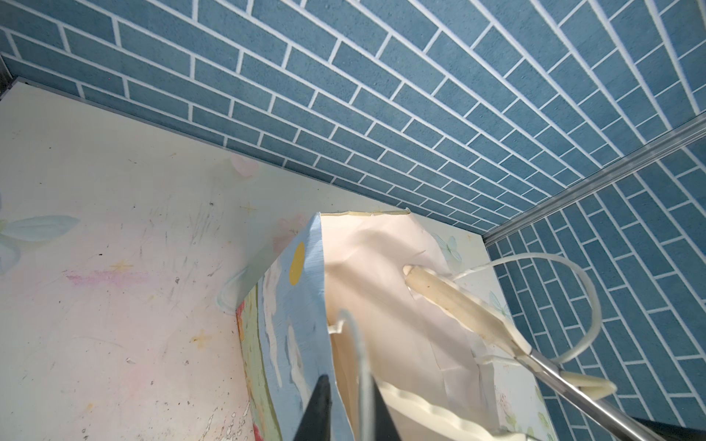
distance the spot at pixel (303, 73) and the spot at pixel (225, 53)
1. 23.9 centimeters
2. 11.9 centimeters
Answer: 2.
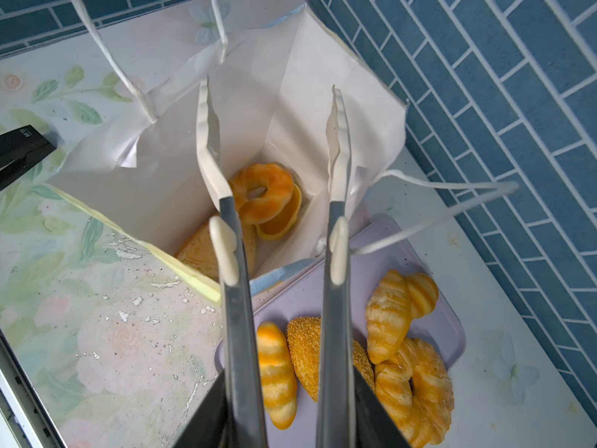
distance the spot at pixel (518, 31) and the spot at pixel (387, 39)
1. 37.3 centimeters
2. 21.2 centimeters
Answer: 2.
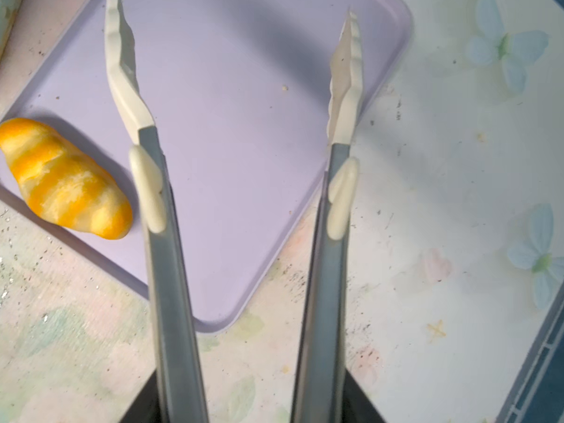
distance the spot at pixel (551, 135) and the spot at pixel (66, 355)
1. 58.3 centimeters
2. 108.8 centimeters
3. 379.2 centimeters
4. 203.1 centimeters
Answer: 1.
